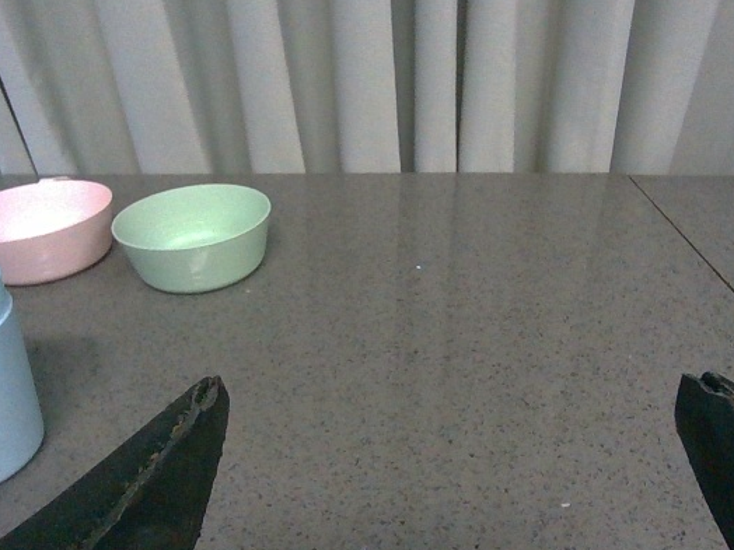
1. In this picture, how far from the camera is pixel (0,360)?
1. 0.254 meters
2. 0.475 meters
1.
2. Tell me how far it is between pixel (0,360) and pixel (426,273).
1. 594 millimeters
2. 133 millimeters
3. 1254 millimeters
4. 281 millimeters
4.
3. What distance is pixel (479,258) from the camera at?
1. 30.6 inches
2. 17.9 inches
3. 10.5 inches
2.
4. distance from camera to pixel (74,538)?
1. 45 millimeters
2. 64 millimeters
2.
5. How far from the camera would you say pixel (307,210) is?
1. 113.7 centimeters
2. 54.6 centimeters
2.
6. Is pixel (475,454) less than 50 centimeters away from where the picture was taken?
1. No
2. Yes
2.
